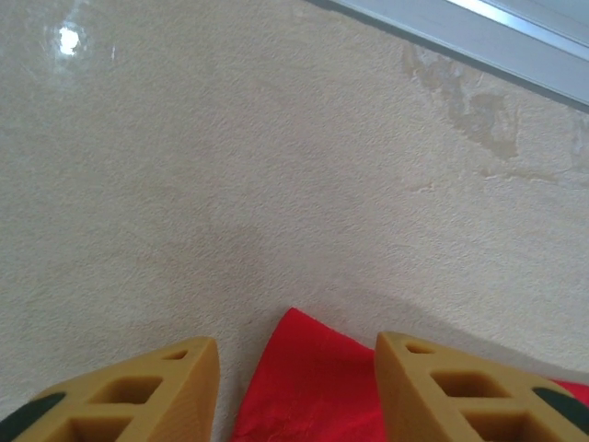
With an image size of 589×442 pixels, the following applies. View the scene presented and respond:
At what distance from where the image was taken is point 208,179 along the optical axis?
11.0 cm

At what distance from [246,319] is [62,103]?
8.3 centimetres

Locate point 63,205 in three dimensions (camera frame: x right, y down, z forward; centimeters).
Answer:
(-6.5, -0.4, 10.1)

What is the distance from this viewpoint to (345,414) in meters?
0.11

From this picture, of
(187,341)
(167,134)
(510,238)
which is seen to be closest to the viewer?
(187,341)

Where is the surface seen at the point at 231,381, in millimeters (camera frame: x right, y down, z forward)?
(-17, 48, 105)

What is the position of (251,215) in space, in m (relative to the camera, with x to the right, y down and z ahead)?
(-0.012, -0.001, 0.111)

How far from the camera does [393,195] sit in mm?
122

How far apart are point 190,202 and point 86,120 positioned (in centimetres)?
3.8

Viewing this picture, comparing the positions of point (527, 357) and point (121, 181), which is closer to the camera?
point (121, 181)

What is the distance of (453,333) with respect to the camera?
121mm

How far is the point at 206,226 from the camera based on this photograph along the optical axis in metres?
0.11

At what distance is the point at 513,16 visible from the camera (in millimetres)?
144

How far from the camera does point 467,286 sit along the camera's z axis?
0.405 ft

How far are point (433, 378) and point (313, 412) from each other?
0.160ft

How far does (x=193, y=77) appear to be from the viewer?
0.11m

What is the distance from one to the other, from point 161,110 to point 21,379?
0.08 meters

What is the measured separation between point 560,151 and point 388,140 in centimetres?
7.3

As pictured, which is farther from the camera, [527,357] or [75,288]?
[527,357]

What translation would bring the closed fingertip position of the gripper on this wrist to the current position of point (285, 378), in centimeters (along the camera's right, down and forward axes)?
(-0.2, 1.2, 1.1)

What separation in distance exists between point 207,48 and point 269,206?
5.5cm

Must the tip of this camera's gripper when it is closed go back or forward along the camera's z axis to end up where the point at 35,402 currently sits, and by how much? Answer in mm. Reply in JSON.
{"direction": "back", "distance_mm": 31}

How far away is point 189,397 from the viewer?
0.07 metres

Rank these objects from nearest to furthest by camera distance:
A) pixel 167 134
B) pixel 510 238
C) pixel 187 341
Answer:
pixel 187 341, pixel 167 134, pixel 510 238

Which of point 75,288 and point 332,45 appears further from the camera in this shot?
point 332,45

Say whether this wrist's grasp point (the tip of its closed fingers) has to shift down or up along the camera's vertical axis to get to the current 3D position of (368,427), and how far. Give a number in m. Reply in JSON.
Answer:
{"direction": "down", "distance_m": 0.029}

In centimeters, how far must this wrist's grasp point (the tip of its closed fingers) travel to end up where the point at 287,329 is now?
1.3
